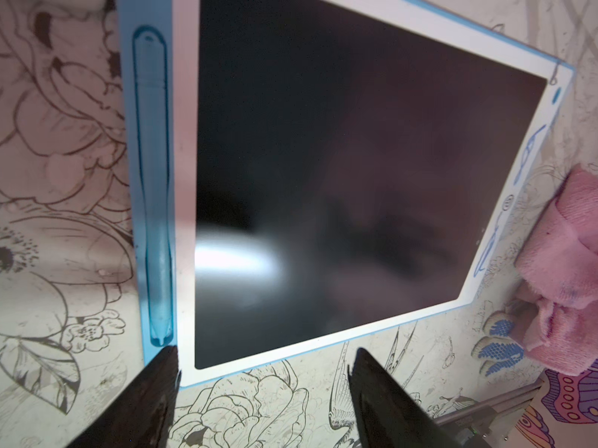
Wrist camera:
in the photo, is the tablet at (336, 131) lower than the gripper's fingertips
no
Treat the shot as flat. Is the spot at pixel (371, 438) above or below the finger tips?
below
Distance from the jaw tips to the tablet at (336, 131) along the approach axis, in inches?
2.5
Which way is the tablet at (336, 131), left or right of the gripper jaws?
right
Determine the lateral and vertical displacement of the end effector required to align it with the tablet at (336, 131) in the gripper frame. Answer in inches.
right 1.3, up 2.7
